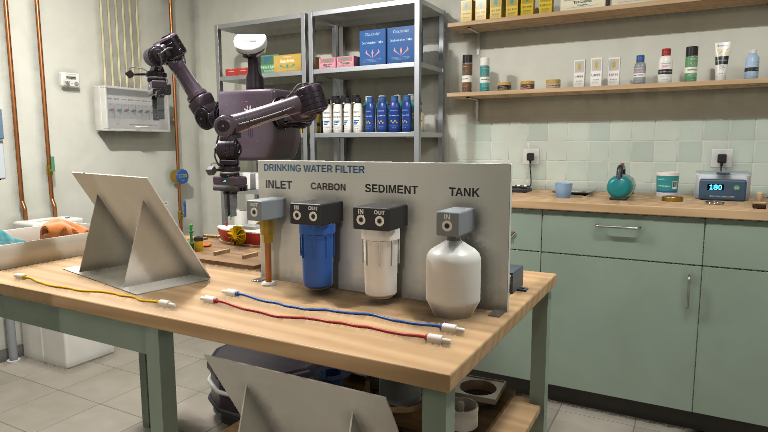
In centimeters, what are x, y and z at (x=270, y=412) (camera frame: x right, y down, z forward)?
(-23.7, 41.1, 119.0)

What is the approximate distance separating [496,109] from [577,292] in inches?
44.63

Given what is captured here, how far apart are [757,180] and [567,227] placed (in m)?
0.93

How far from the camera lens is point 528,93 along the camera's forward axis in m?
2.76

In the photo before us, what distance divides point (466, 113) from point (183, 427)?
2072 millimetres

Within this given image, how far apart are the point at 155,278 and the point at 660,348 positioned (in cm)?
188.8

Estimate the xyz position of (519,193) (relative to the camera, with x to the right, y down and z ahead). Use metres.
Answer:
(0.653, -0.108, 2.740)

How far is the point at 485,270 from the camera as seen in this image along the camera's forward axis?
3.808 feet

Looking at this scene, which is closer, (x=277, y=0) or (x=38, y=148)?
(x=38, y=148)

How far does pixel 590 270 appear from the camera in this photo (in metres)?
2.33

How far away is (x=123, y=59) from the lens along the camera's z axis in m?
3.53

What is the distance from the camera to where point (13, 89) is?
2935mm

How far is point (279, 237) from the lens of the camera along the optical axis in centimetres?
140.8

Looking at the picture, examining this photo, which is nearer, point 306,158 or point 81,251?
point 81,251

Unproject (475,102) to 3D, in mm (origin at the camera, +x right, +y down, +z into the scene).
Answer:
(498, -617, 3093)

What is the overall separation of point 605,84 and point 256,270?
2.04 meters

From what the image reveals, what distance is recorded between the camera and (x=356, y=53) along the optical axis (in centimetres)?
340.9

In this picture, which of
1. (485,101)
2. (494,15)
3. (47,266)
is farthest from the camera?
(485,101)

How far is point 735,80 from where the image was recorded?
7.707 ft

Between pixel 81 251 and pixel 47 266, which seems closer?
pixel 47 266

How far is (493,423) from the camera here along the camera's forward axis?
1.39 metres

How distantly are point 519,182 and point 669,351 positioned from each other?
3.740ft

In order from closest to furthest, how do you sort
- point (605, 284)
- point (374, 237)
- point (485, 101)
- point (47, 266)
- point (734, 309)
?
point (374, 237) → point (47, 266) → point (734, 309) → point (605, 284) → point (485, 101)
